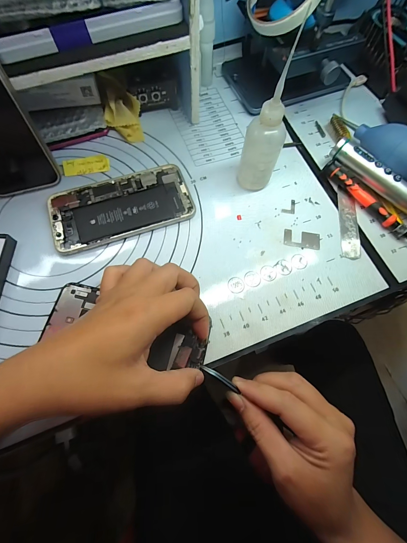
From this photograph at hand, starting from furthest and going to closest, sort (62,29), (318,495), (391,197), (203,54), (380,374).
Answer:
(380,374) > (203,54) > (391,197) > (62,29) > (318,495)

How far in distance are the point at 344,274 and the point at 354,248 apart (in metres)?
0.034

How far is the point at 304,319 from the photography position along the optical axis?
9.45 inches

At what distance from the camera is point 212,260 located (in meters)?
0.261

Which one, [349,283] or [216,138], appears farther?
[216,138]

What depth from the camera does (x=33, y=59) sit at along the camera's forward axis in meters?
0.217

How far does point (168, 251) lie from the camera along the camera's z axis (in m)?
0.263

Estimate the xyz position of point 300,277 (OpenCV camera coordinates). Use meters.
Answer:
(0.099, 0.006, 0.256)

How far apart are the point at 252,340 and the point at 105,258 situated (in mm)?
166

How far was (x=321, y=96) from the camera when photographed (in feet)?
1.143

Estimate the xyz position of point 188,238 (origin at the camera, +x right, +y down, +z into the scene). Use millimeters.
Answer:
(-15, -36, 269)

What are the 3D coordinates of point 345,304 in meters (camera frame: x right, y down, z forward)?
(0.139, 0.032, 0.246)

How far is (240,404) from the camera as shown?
0.219m

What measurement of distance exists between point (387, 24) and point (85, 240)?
433 millimetres

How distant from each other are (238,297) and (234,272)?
0.027 metres

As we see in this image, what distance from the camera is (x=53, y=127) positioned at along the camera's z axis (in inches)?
11.43

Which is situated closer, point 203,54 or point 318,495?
point 318,495

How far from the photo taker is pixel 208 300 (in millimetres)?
245

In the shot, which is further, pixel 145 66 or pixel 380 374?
pixel 380 374

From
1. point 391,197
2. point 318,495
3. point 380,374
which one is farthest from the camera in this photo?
point 380,374

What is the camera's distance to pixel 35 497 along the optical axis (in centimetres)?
48.1

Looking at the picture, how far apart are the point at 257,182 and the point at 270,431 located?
237 millimetres

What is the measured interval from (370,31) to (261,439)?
50.5cm
